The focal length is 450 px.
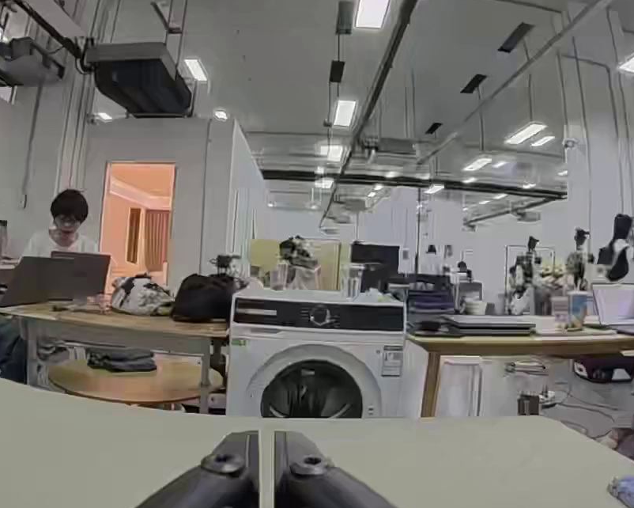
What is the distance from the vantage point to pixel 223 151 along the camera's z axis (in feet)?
21.036

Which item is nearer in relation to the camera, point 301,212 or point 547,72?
point 547,72

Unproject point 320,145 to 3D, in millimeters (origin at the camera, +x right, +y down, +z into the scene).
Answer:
(91, -2126, 8655)

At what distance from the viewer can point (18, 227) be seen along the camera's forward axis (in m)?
5.337

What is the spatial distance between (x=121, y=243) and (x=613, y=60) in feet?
26.684

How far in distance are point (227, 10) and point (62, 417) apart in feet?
23.973

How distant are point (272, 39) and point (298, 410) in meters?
7.602

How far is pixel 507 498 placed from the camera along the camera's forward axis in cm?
66.4

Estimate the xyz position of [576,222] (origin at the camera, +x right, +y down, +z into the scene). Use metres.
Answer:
(3.853, -0.428, 5.990)

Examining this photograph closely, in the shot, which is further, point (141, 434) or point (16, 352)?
point (16, 352)

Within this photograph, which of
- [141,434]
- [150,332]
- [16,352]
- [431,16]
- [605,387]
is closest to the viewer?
[141,434]

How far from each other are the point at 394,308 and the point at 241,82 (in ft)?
26.350

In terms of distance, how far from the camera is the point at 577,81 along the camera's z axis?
587.9cm

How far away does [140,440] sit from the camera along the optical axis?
834mm

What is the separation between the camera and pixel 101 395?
4.835ft

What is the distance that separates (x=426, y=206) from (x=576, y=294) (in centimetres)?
677.2

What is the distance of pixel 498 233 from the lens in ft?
26.749

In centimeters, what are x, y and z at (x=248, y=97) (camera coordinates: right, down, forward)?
(-133.4, -314.0, 859.6)

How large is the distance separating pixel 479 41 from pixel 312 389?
25.677 feet

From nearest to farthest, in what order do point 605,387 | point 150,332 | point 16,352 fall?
1. point 150,332
2. point 16,352
3. point 605,387

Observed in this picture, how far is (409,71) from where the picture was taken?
27.831 ft

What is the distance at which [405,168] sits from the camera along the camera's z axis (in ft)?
28.676

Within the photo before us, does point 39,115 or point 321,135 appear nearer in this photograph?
point 39,115
